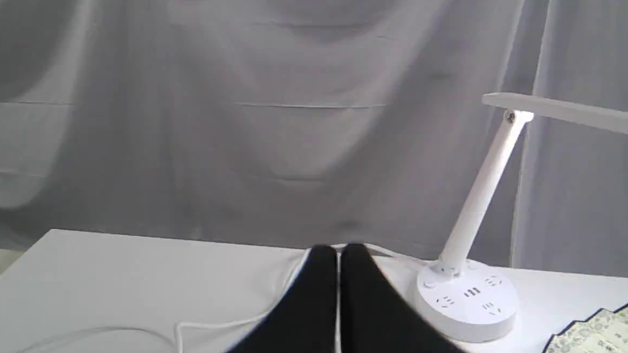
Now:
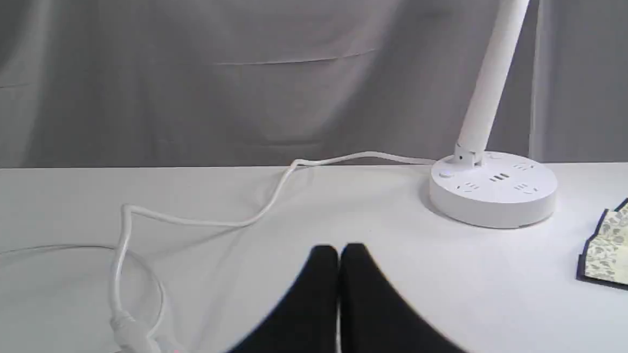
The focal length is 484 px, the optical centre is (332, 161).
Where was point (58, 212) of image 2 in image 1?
[106, 285]
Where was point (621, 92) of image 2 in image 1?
[604, 164]
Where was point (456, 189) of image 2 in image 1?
[435, 303]
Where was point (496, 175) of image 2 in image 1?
[470, 289]
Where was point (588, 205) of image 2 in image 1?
[542, 323]
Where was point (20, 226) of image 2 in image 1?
[77, 299]
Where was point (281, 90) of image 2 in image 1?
[293, 131]
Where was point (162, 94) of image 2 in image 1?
[183, 125]
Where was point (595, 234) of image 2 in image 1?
out of view
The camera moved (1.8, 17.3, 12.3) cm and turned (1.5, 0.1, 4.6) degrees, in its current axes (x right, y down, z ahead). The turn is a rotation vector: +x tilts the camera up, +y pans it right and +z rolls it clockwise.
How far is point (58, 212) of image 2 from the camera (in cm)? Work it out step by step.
Match in image 1: (106, 285)
Lens distortion: small
Without the rotation = (106, 285) rotated by (-1.5, -0.1, -4.6) degrees = (115, 317)
Parallax in y = 317 - 212 = 105 px
Pixels from centre = 317 - 161 = 156 px
Depth = (focal length · move down - pixels from centre · move ahead) / parallax = (484 · 17.3 - 156 · 12.3) / 105 = (8373.2 - 1918.8) / 105 = 6454.4 / 105 = 61.5 cm
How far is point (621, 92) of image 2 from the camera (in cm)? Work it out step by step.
Match in image 1: (604, 164)
Lens distortion: small
Without the rotation = (604, 164) rotated by (-1.5, -0.1, -4.6) degrees = (603, 155)
Parallax in y = 155 - 92 = 63 px
Pixels from centre = 155 - 161 = -6 px
Depth = (focal length · move down - pixels from centre · move ahead) / parallax = (484 · 17.3 - (-6) · 12.3) / 63 = (8373.2 - (-73.8)) / 63 = 8447 / 63 = 134.1 cm
